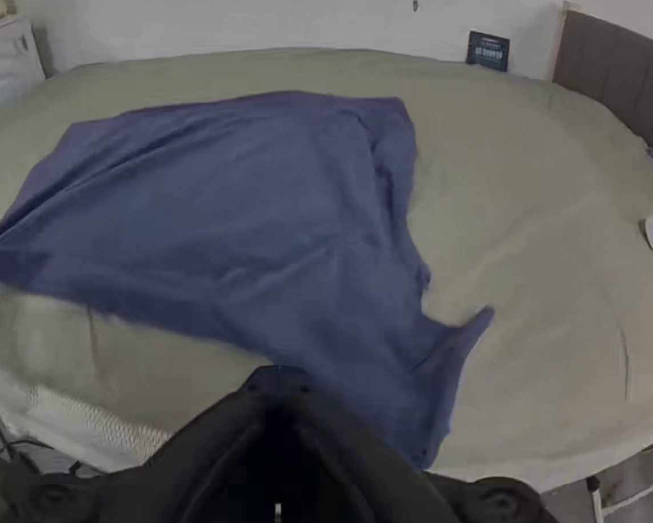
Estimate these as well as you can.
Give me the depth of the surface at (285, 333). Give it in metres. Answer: 0.244 metres
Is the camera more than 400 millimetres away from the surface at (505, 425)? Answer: no
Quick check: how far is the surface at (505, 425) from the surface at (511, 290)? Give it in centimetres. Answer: 13.4 centimetres
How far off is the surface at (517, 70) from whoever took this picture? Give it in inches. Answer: 40.6 inches
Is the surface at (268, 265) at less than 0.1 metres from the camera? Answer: no
